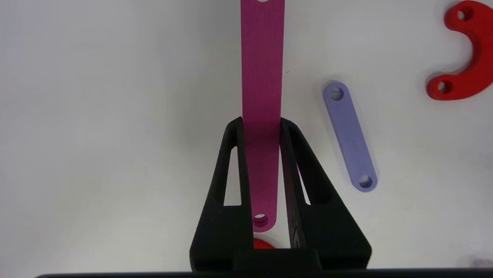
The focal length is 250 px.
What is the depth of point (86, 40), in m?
0.206
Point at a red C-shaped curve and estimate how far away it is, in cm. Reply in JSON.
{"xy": [470, 16], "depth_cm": 17.3}
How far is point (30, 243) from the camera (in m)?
0.232
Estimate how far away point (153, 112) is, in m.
0.206
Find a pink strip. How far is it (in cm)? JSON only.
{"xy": [260, 169], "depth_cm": 13.1}
